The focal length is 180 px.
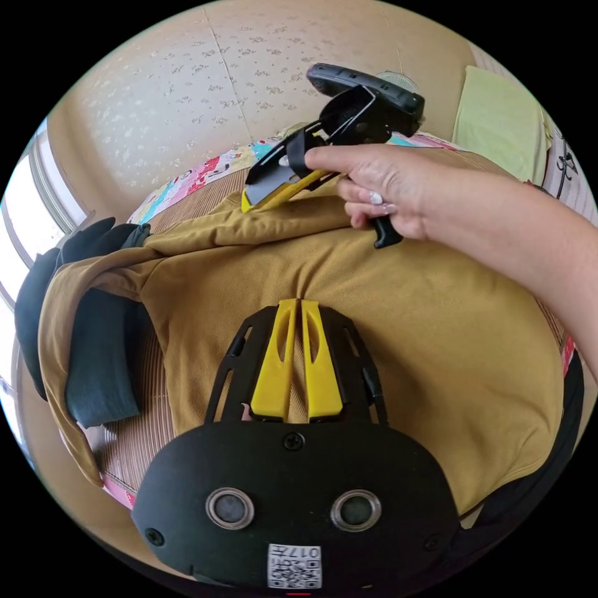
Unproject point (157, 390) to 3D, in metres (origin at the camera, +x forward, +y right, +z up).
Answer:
(0.165, -0.188, -0.109)

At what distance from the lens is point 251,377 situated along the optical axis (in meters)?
0.07

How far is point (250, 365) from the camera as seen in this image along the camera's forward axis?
0.08m

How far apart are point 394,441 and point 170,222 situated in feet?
2.31

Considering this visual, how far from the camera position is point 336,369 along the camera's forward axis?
3.04 inches

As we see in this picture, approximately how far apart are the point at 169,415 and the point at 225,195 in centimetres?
55.2

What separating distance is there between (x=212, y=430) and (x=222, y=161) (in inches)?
55.06

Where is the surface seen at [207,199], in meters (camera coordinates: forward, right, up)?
(0.463, -0.311, 0.348)

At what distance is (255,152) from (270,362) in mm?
1170

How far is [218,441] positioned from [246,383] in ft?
0.09

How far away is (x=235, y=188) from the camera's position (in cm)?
45.5

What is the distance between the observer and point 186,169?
1.00 meters

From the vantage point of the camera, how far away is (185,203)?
0.52 metres

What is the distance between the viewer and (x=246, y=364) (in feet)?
0.25

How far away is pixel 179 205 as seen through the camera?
1.732ft

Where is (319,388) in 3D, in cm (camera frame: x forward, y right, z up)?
(7.0, 0.7, -3.5)

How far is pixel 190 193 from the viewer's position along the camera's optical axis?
58.5 centimetres

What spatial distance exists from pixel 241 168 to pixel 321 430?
873 mm
